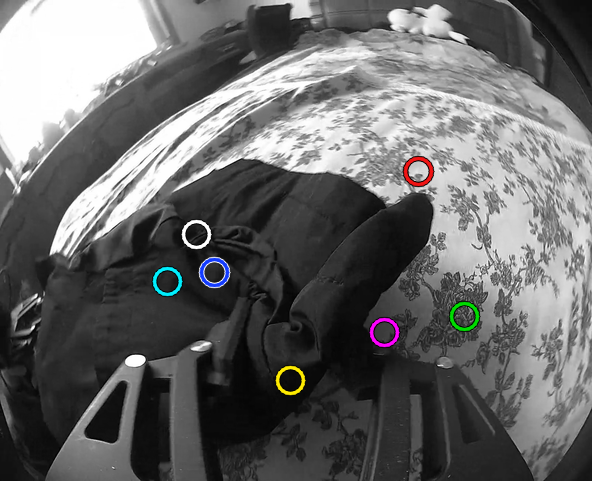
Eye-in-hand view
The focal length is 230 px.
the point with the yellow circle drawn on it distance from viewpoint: 85 mm
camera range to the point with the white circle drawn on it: 196 mm
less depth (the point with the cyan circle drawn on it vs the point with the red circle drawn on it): The point with the cyan circle drawn on it
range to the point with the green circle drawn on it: 124 mm
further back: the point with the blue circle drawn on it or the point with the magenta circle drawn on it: The point with the blue circle drawn on it
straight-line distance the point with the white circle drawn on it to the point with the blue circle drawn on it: 47 mm
